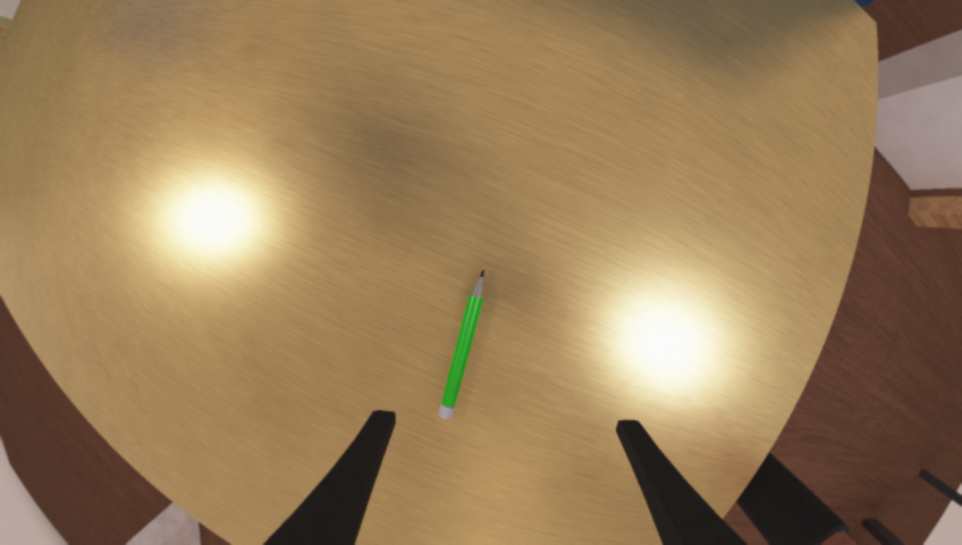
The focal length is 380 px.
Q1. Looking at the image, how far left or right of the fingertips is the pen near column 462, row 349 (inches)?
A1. left: 0.9

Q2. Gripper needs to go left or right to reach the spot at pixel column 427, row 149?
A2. left

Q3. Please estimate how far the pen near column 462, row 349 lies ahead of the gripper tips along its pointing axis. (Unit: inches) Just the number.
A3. 4.6

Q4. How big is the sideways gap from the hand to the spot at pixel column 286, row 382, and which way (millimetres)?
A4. left: 155

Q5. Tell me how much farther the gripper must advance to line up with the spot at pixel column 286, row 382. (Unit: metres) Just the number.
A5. 0.126

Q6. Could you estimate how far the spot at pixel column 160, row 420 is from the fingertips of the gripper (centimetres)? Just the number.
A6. 38.1

